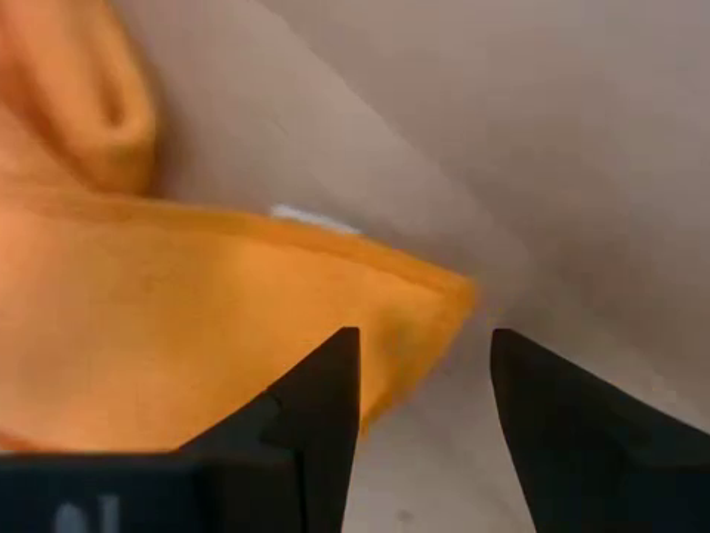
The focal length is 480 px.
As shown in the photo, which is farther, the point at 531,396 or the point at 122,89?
the point at 122,89

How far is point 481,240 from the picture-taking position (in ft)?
0.372

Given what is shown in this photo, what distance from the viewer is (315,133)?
12.2 cm

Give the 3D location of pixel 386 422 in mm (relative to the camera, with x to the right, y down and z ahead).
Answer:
(9, 43, 131)

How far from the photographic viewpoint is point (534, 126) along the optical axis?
0.343ft

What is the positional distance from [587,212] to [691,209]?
0.069ft

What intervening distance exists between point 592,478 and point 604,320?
2.15 inches

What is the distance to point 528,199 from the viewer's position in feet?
0.354

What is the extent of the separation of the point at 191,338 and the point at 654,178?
0.120 m

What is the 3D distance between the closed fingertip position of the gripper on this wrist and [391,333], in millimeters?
14

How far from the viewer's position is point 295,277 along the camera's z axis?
0.123m

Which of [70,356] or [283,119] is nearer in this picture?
[283,119]

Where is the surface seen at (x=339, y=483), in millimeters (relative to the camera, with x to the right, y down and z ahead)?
(-2, 36, 80)

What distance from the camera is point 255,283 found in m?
0.126

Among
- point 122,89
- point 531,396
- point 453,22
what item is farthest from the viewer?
point 122,89

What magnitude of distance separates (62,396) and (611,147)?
0.534 feet

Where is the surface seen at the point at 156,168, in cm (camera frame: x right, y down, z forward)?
(-5.5, -2.7, 13.7)

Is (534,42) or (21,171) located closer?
(534,42)

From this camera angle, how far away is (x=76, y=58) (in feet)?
0.424

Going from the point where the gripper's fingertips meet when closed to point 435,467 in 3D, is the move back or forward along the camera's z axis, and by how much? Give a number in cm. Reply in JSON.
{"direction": "forward", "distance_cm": 2.1}

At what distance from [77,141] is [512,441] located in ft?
0.421

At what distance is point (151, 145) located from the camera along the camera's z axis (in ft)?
0.437

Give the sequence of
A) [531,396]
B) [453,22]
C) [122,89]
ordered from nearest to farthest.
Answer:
[531,396], [453,22], [122,89]

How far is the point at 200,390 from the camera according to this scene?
0.133 metres

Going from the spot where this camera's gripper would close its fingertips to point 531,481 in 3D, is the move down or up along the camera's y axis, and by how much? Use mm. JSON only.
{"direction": "down", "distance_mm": 19}

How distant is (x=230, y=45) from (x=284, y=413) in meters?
0.098

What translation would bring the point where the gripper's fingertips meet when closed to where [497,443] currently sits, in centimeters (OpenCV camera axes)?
(1.8, 2.7, 1.4)
